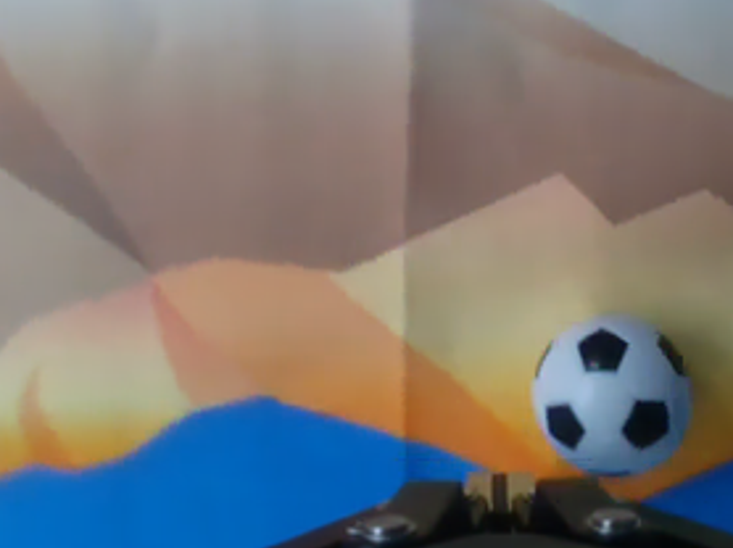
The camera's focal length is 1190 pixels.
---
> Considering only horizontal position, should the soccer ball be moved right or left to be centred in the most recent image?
left
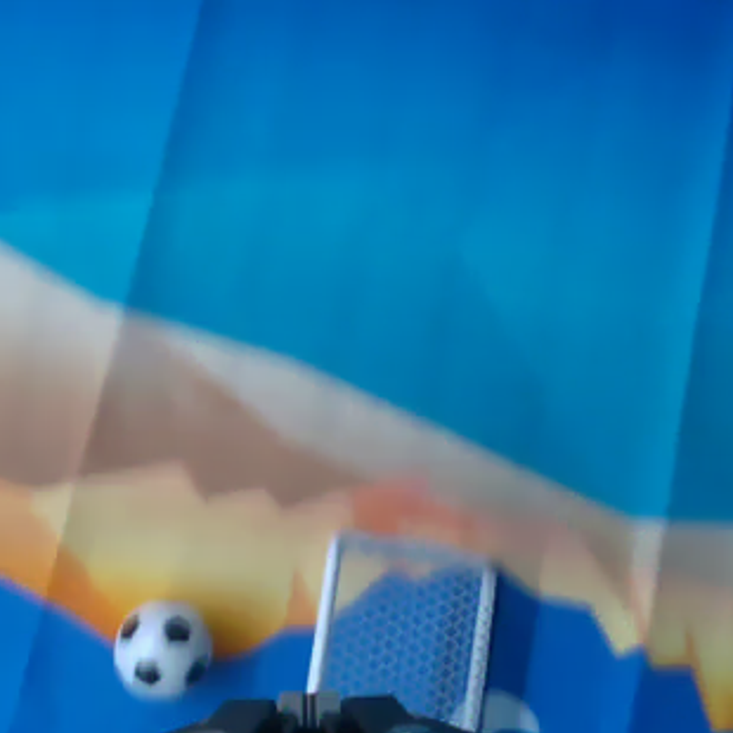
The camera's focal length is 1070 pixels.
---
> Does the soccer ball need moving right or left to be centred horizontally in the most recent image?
right
